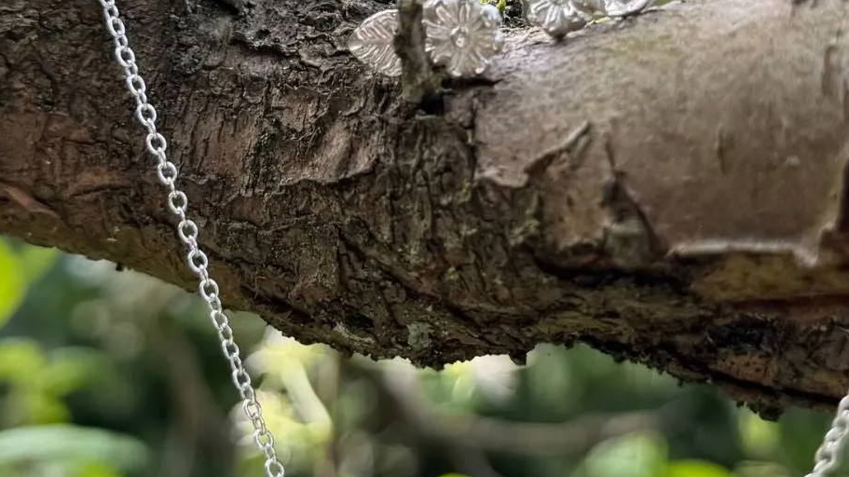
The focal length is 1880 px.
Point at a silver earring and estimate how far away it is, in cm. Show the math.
Location: (442, 31)
Edge pixels: (349, 37), (499, 26)
Span in the image = sqrt((499 - 349)**2 + (37 - 26)**2) = 150 px
Actual span ~ 1.5 cm
Distance = focal length * actual span / span in the image = 1880 * 1.5 / 150 = 18.8 cm
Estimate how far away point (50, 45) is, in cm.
20.5
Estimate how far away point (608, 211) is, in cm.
18.1
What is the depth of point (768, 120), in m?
0.177
